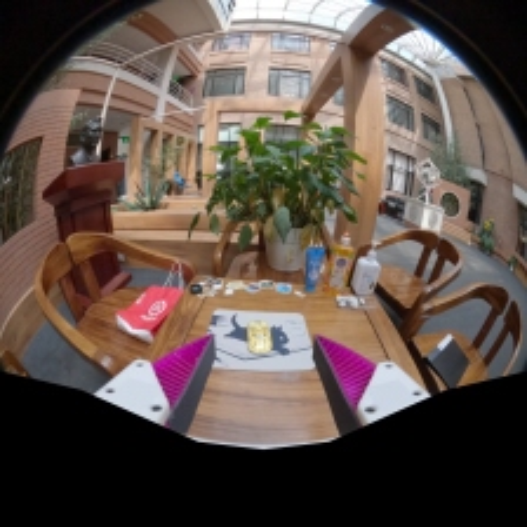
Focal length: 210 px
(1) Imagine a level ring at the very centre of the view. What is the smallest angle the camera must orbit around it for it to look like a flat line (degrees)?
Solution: 26 degrees
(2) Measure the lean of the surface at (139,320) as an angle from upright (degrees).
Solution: 71 degrees
